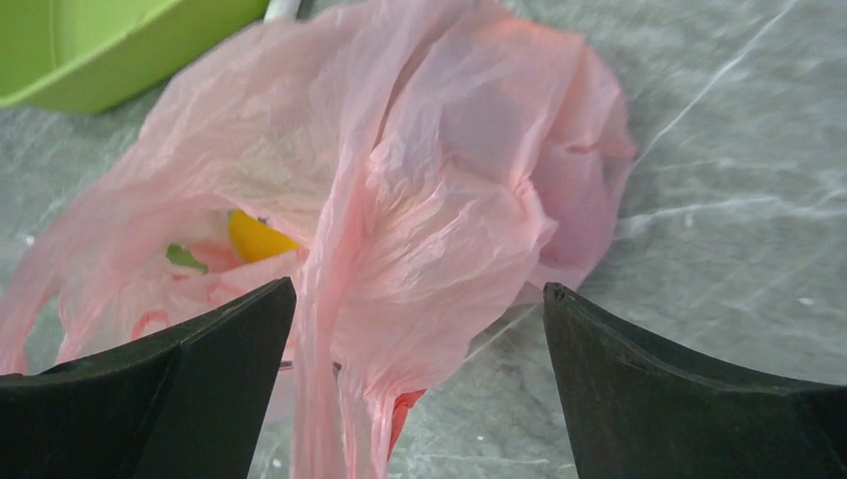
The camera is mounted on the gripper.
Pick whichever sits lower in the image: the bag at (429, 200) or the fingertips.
the fingertips
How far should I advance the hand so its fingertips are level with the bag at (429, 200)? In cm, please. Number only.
6.5
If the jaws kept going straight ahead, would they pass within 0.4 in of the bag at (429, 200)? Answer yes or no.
no
